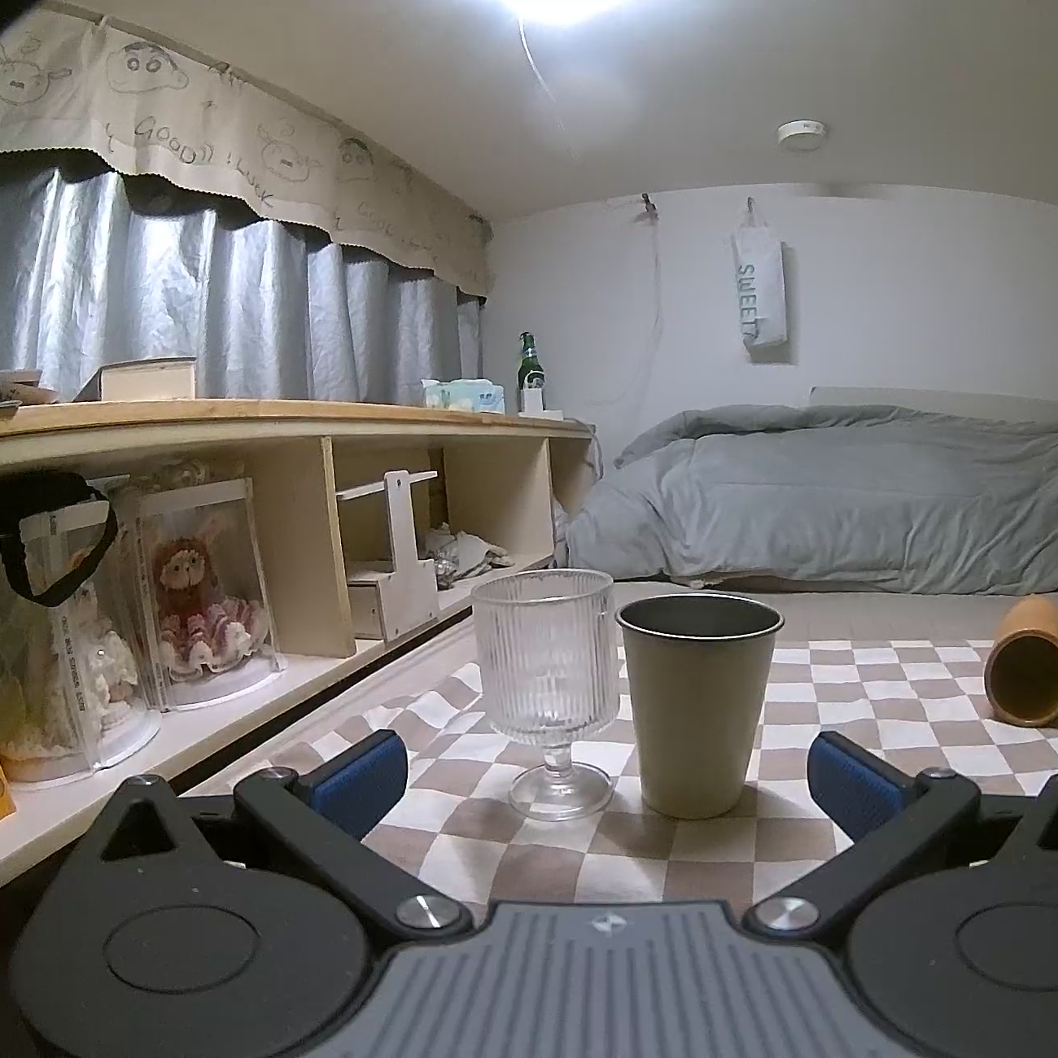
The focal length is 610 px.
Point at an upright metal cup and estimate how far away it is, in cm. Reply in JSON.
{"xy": [697, 705], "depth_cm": 28.1}
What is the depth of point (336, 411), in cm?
60.1
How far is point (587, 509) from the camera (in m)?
1.180
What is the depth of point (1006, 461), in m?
1.125
